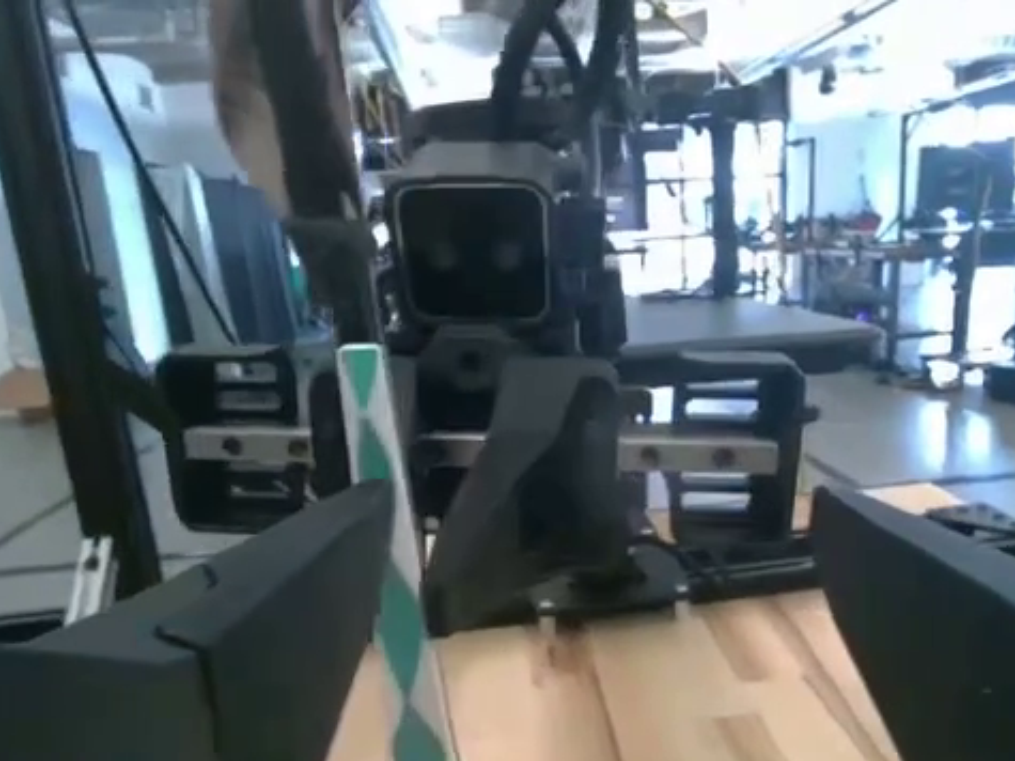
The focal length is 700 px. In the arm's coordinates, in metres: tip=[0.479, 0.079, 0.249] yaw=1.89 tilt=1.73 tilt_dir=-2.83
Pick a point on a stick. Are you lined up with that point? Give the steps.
Stick: pixel (400, 625)
Where the gripper would land if lowered vertically: below the picture
Error right in the picture ≈ -0.037 m
Error up in the picture ≈ 0.005 m
Picture right, in the arm's axes = (cos(yaw), sin(yaw)) = (cos(1.89), sin(1.89)) = (-0.314, 0.949)
Picture up, in the arm's axes = (-sin(yaw), cos(yaw)) = (-0.949, -0.314)
Move = error right × picture right + error up × picture up = -0.037 × (-0.314, 0.949) + 0.005 × (-0.949, -0.314) = (0.007, -0.037) m
New position = tip + move = (0.479, 0.079) + (0.007, -0.037) = (0.486, 0.042) m
Distance to move = √(0.007² + (-0.037)²) = 0.038 m
Lined up (within 0.02 m)? 0.038 ≥ 0.02, so no
